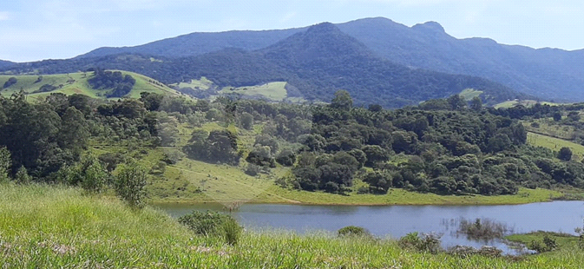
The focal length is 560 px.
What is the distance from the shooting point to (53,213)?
24.7 ft

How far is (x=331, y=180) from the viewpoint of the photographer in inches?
2254

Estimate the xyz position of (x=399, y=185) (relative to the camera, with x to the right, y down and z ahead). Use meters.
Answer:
(12.01, 5.75, 64.53)

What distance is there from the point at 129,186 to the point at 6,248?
520 inches

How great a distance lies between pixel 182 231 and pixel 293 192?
43.4 metres

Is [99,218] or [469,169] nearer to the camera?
[99,218]

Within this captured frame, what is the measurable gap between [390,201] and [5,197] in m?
52.1

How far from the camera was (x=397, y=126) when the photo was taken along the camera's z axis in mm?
81525

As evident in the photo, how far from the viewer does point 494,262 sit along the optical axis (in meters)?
6.50

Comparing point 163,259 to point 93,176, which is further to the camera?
point 93,176

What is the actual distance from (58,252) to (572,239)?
142 feet

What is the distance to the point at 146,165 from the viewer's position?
148 ft

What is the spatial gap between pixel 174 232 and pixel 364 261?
3.50 m

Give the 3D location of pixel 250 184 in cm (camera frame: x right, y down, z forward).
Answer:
(-223, 265, 2946)

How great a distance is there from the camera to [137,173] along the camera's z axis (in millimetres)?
20088

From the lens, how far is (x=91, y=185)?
16143 millimetres

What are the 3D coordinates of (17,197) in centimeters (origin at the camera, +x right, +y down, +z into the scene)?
(-487, 112, 949)

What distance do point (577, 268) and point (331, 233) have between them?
3.82m

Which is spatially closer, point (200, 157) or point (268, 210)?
point (200, 157)

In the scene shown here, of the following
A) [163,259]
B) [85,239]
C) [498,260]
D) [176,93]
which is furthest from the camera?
[176,93]

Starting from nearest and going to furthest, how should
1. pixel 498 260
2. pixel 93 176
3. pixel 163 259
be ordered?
1. pixel 163 259
2. pixel 498 260
3. pixel 93 176

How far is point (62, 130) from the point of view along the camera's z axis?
4737cm

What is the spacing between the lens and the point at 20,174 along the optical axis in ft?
112
